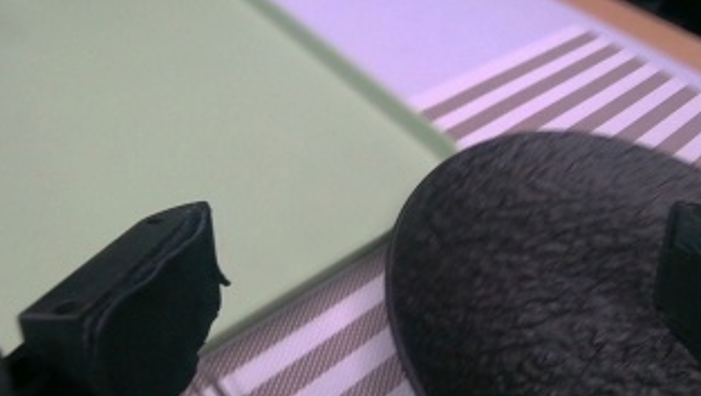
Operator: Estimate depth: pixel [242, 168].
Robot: Maybe 10.8 in.
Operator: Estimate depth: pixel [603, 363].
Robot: Maybe 7.6 in.
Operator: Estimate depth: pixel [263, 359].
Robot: Maybe 8.0 in.
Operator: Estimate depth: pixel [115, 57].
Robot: Maybe 13.5 in.
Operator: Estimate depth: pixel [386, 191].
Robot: Maybe 10.4 in.
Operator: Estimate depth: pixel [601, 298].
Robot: Maybe 8.4 in.
